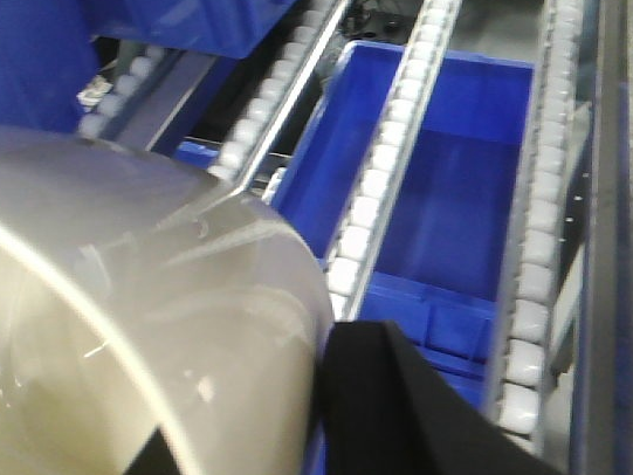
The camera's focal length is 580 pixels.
What's the camera depth reading for the spot at pixel (476, 122)? Report lengths in m. Tell me briefly.
Depth: 0.97 m.
What's the camera depth reading for the spot at pixel (116, 213)? Report lengths in m. Tell me briefly.
Depth: 0.08 m.
What's the camera depth reading for the spot at pixel (143, 386)? Report lengths in m. Tell me briefly.
Depth: 0.06 m.
What's the camera depth reading for the spot at pixel (270, 69)? Report lengths in m. Tell me briefly.
Depth: 0.64 m.
